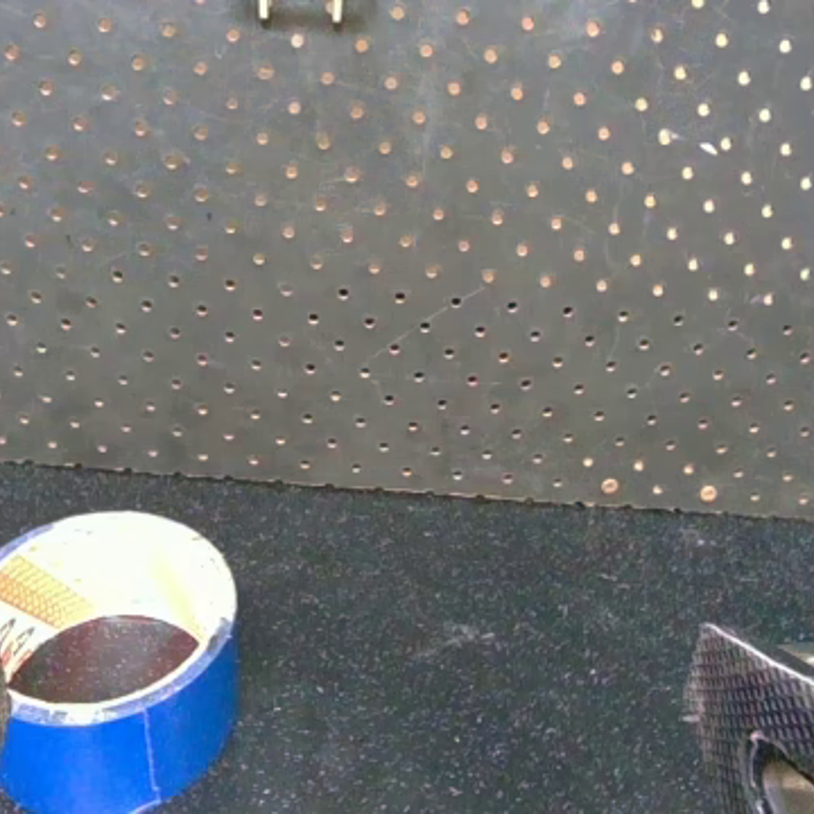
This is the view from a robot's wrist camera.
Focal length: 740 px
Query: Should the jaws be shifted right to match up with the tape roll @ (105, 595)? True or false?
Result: False.
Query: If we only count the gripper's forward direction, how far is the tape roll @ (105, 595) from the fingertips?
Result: The tape roll @ (105, 595) is 14.7 centimetres ahead.
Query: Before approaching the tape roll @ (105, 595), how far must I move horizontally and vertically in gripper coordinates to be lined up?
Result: It's 9.9 centimetres to the left and 12.7 centimetres down in the gripper's frame.
